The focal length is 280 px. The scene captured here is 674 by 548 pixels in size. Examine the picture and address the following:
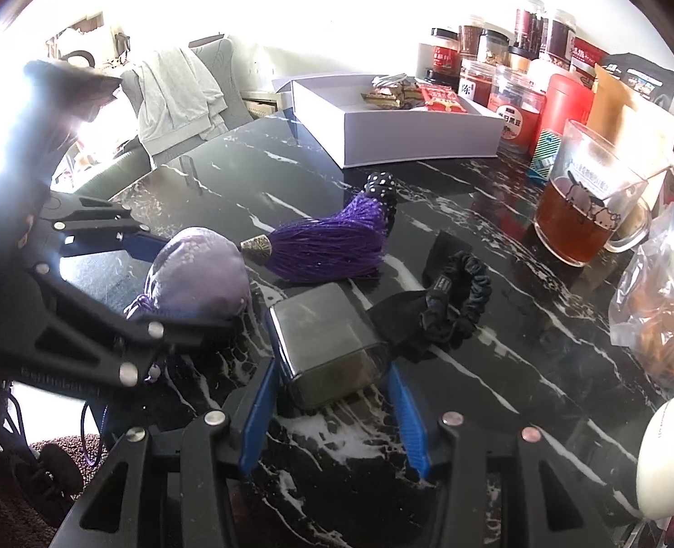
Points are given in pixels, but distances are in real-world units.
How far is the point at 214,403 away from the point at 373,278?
122mm

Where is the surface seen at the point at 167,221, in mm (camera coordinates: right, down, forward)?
(-161, -52, 227)

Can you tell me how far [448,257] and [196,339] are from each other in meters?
0.157

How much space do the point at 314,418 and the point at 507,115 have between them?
17.43 inches

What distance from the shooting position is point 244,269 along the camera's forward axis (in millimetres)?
152

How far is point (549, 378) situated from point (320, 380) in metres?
0.143

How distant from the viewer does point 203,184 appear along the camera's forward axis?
26.6 cm

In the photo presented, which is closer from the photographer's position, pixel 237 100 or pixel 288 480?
pixel 288 480

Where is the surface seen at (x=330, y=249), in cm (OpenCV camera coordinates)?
(-0.4, -1.4, 16.8)

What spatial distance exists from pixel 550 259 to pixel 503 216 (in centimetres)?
6.1

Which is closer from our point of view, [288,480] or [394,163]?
[288,480]

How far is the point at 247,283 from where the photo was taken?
151 millimetres

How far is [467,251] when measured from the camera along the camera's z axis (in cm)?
17.1

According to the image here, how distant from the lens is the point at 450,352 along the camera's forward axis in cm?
14.4

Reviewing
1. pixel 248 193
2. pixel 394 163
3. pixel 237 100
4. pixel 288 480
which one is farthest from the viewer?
pixel 237 100

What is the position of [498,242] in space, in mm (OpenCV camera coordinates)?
(134, -28, 203)

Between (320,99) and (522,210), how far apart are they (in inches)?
9.71

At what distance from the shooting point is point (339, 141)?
258 millimetres

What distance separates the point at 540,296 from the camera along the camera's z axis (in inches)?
6.62

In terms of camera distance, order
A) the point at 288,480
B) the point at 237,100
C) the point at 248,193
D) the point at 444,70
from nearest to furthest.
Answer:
the point at 288,480 → the point at 248,193 → the point at 444,70 → the point at 237,100

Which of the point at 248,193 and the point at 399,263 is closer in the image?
the point at 399,263

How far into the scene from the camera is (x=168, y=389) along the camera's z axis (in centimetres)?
12.8

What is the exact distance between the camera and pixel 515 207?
0.239 m
